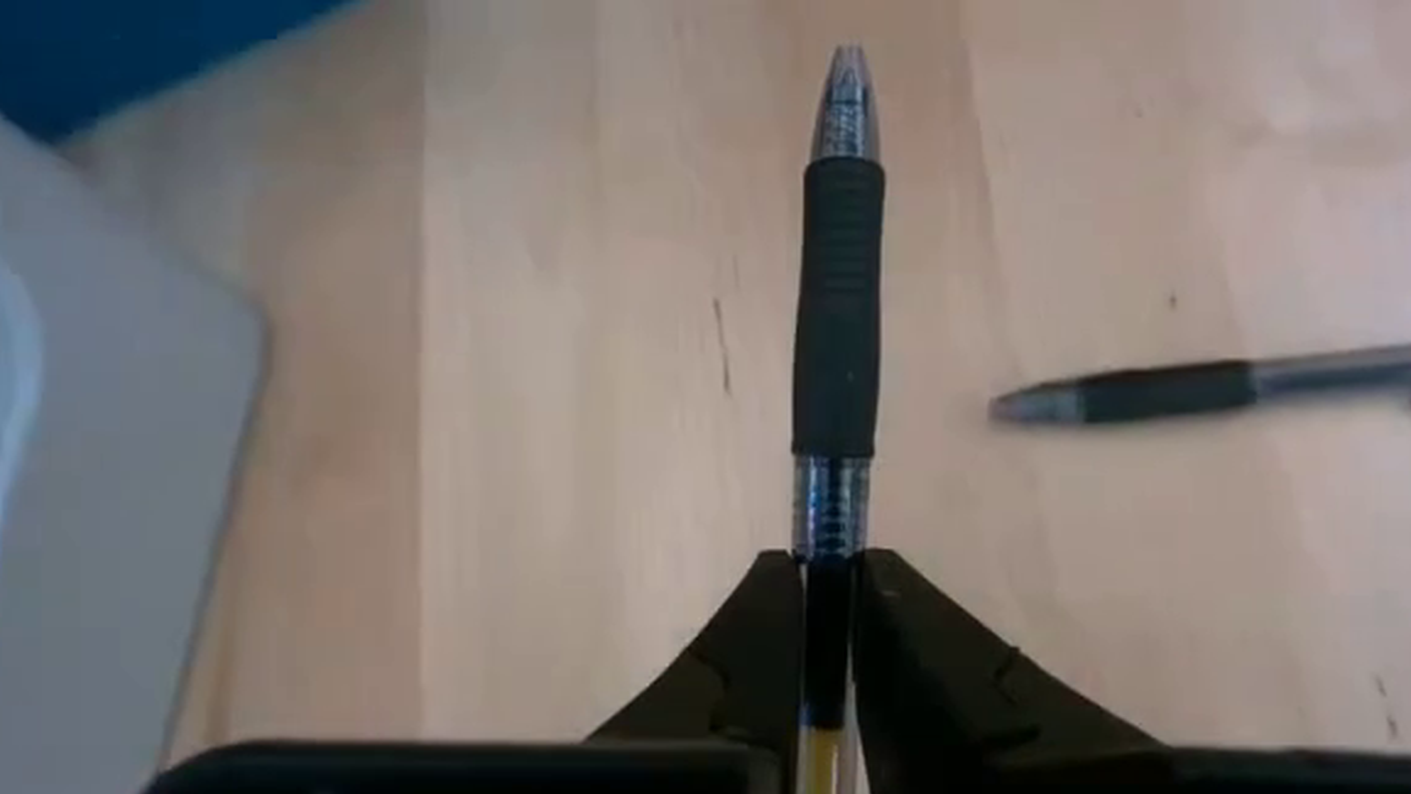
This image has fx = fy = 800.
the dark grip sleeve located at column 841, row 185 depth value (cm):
9.6
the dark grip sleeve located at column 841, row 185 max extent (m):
0.036
